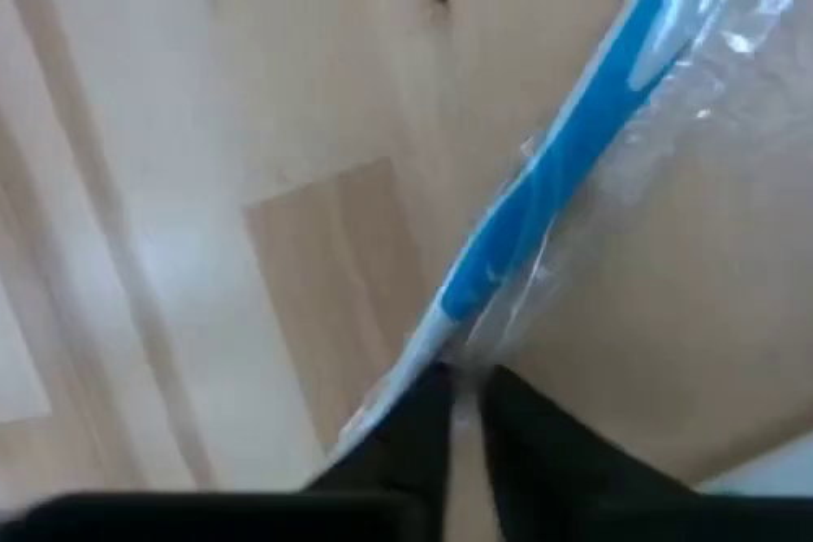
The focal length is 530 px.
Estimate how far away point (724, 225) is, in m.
0.079
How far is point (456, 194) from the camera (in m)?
0.095
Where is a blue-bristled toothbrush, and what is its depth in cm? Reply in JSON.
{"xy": [656, 26], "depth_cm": 7.5}
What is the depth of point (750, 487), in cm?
8.9
